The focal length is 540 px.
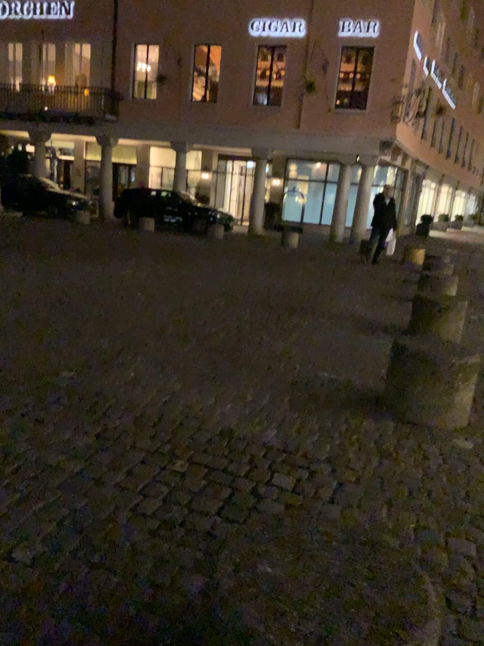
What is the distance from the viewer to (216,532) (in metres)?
1.34

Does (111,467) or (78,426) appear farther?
(78,426)

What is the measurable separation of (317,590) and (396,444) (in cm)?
177

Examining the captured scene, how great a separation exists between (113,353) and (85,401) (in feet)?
2.65

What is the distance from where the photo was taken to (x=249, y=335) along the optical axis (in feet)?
14.6

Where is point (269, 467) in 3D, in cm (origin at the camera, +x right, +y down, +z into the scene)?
(13, 66, 237)

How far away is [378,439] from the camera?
2.79 meters

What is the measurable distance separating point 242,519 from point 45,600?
0.61 m

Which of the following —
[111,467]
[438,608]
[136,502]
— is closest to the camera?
[438,608]

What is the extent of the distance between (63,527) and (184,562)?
0.44 metres

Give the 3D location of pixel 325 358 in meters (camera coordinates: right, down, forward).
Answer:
(0.63, 0.32, 4.05)

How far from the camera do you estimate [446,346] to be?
3.03 metres

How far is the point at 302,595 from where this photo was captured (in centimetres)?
109

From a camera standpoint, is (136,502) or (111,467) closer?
(136,502)

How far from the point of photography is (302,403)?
10.2ft

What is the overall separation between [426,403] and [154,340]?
6.52ft

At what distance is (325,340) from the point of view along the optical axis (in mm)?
4500

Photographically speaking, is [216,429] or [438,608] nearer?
[438,608]

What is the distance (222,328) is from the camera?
4.62m

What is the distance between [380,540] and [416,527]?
2.52 ft

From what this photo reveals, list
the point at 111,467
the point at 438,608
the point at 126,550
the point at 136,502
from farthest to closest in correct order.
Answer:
the point at 111,467 > the point at 136,502 > the point at 126,550 > the point at 438,608

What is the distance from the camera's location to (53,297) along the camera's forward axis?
4.78 meters

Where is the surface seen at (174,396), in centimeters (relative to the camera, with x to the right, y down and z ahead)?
(-38, 45, 301)
